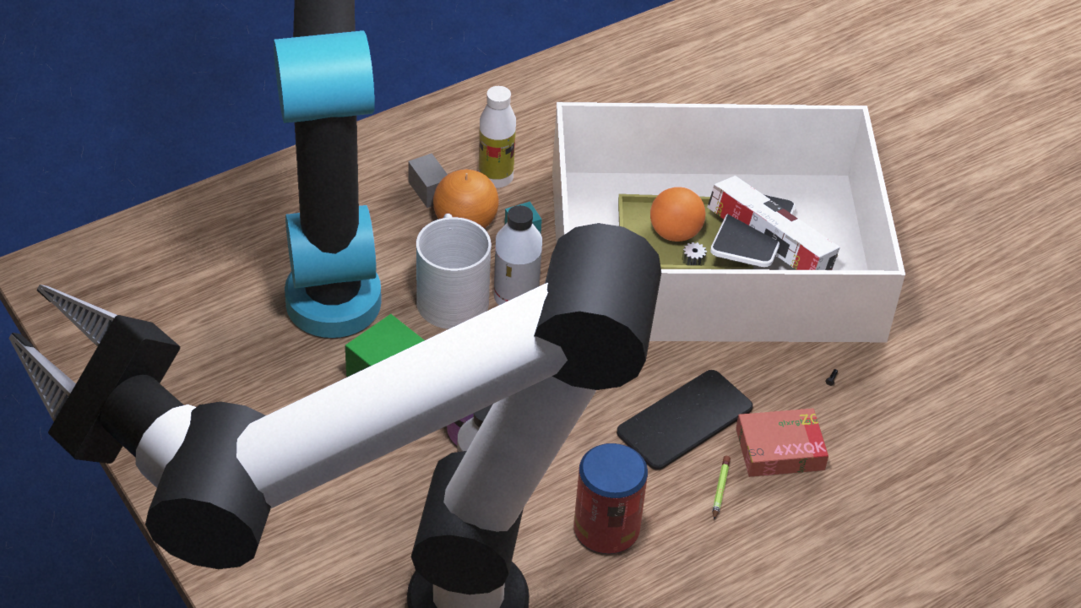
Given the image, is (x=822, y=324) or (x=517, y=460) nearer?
(x=517, y=460)

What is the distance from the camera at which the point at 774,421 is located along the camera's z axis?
7.148 ft

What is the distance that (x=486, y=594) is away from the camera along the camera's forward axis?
1.93 m

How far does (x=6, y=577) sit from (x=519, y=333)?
1506 mm

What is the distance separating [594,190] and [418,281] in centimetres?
31.5

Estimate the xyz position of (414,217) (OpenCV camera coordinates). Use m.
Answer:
(-0.162, -0.111, 2.420)

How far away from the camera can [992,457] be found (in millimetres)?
2193

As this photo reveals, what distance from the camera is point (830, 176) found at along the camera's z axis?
2.50 metres

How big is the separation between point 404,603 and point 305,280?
16.40 inches

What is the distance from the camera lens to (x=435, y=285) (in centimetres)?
224.1

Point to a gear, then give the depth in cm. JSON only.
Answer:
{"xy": [694, 254], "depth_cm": 236.3}

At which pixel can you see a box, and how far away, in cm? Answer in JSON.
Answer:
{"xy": [781, 442], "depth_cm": 215.8}

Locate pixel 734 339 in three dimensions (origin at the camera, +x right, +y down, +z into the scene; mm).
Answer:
(236, 44, 2296)

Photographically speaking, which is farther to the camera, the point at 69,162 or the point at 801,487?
the point at 69,162

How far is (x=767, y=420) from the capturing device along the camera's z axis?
2.18m

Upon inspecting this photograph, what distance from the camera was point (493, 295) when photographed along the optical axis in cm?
233.3

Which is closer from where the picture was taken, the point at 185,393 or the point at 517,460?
the point at 517,460

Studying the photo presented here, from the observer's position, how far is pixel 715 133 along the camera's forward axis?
2.44 metres

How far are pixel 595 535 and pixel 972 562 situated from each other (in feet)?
1.39
